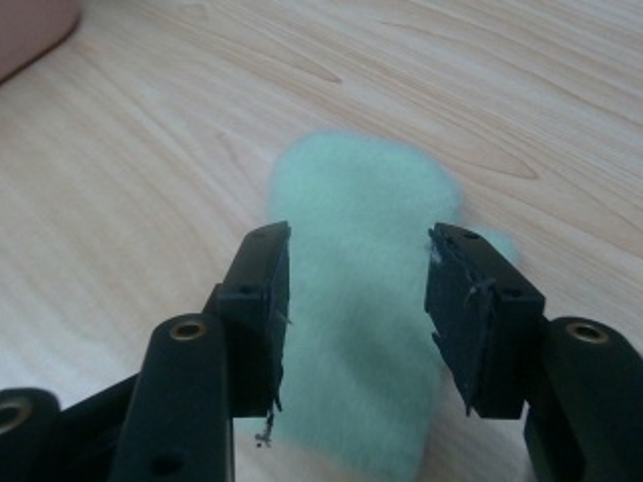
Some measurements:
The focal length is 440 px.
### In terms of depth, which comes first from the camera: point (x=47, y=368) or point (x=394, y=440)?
point (x=394, y=440)

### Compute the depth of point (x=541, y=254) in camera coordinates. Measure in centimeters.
~16.0 centimeters

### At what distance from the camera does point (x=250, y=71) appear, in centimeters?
~21.6 centimeters

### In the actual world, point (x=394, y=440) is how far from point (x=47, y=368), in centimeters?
~12.3 centimeters

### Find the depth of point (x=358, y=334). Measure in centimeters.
~12.3 centimeters

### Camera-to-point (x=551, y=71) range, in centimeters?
~20.1 centimeters

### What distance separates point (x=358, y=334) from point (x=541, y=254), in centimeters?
~8.2 centimeters

